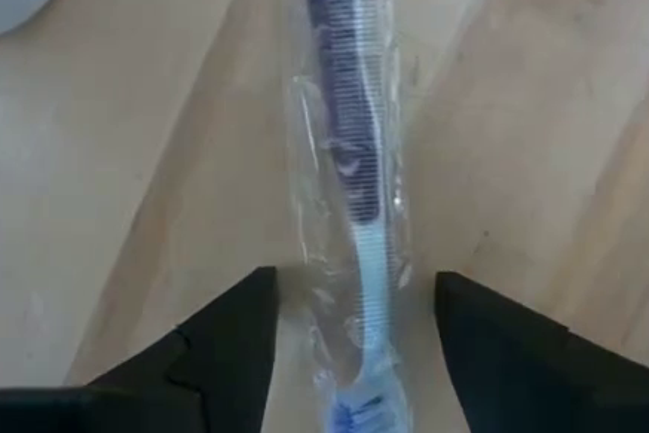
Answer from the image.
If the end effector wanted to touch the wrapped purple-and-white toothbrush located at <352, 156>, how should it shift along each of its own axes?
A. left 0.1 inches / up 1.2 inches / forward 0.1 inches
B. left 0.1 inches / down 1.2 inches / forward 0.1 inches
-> A
